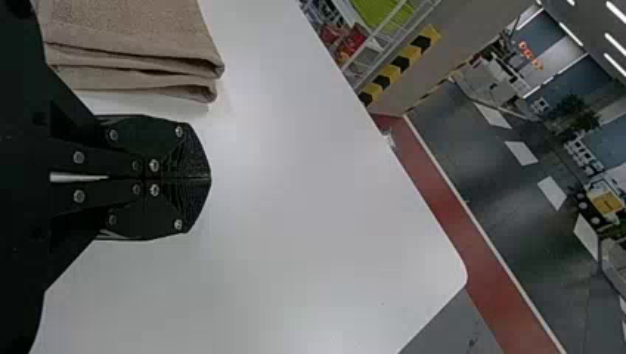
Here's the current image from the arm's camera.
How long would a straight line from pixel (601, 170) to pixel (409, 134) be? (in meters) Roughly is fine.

10.1 metres

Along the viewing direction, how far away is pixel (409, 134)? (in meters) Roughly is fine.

3.1 metres

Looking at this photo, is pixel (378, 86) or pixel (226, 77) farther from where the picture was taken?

pixel (378, 86)

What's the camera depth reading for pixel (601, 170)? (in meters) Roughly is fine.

9.6 metres

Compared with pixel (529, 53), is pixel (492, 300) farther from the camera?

no

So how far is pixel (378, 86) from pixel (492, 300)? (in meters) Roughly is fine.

1.8 metres

